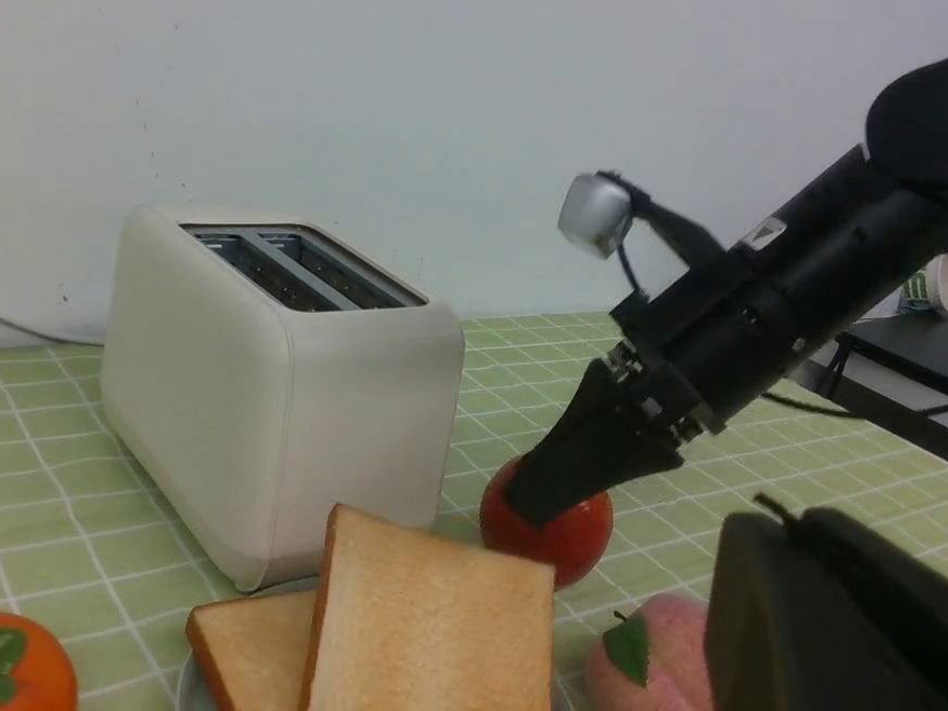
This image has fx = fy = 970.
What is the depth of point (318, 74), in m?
0.801
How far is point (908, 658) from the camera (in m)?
0.087
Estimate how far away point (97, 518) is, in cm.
55.7
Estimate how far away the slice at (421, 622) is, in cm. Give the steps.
Actual size ≈ 11.1 cm
Opposite edges: (316, 606), (552, 642)
Size in pixels = sqrt((552 - 316)^2 + (642 - 606)^2) = 239 px
Distance from the camera = focal length * actual size / size in pixels = 970 * 11.1 / 239 = 45.1 cm
